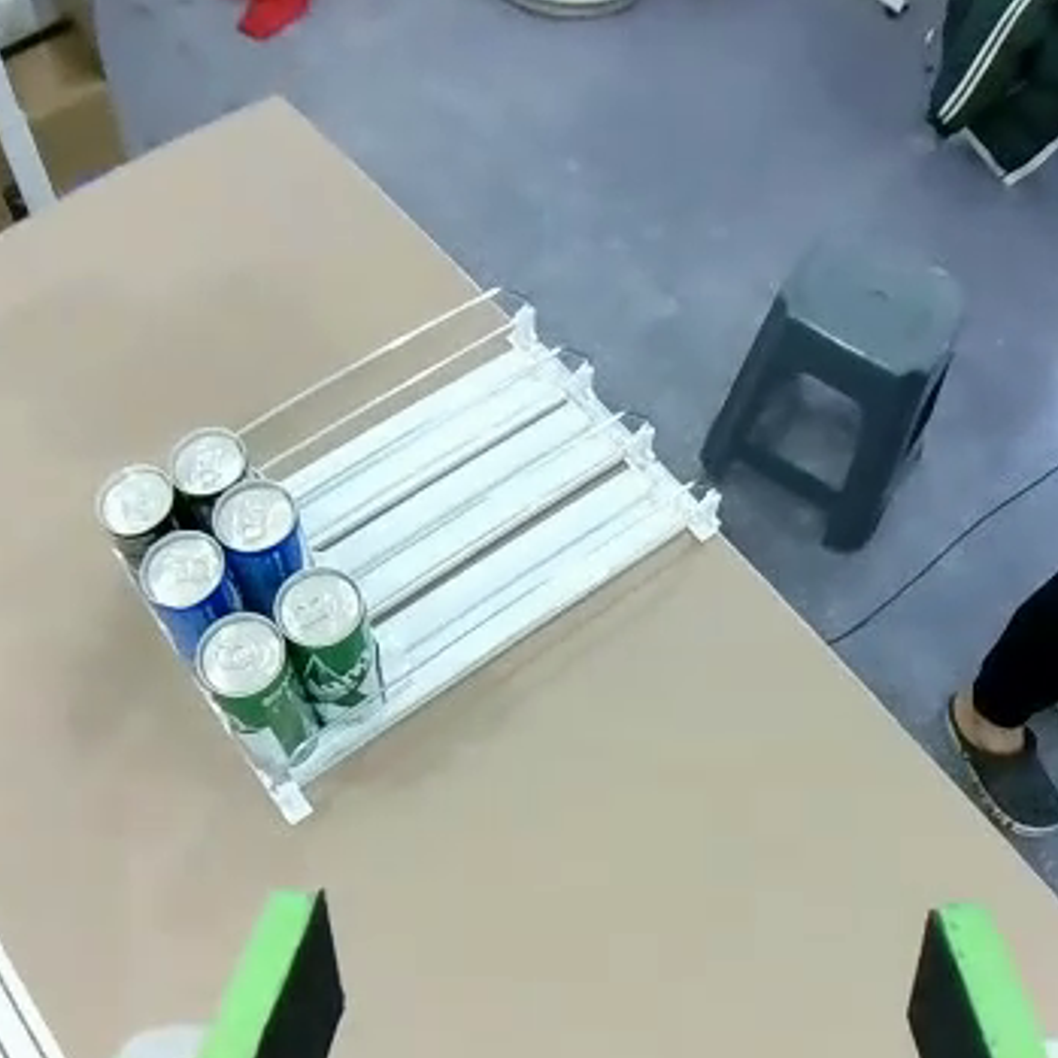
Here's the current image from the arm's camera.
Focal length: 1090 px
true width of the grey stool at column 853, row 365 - 297 mm
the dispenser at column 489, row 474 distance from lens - 815 mm
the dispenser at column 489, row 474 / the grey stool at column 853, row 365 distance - 897 mm
